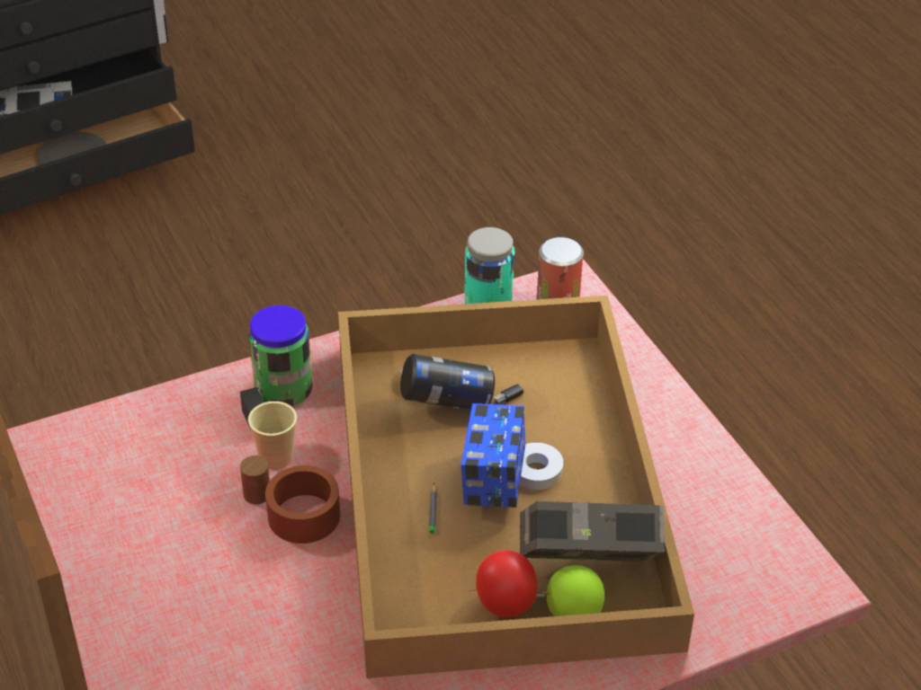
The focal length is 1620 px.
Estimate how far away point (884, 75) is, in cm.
447.7
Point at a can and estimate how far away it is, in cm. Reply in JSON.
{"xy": [446, 382], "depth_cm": 225.5}
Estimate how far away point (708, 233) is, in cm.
394.3
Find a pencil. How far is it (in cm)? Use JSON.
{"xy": [433, 510], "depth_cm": 216.5}
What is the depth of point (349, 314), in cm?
236.1
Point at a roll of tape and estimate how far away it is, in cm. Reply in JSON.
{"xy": [543, 474], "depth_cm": 220.0}
